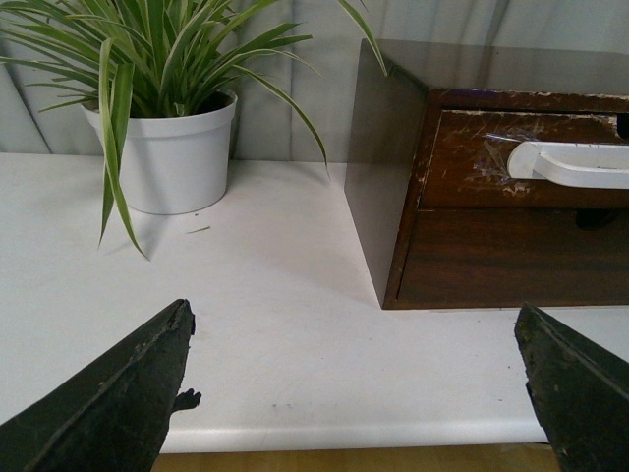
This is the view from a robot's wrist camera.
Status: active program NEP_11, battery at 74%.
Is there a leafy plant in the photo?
Yes, there is a leafy plant in the photo.

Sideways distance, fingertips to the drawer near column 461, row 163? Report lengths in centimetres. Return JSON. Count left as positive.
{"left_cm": -10.1}

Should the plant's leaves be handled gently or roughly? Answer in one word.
Gently

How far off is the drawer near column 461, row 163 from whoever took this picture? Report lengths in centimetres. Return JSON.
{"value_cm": 29.4}

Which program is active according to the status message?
The active program is NEP_11.

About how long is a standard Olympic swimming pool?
A standard Olympic swimming pool is 50 metres long.

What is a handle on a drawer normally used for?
It is used to pull the drawer open and push it closed.

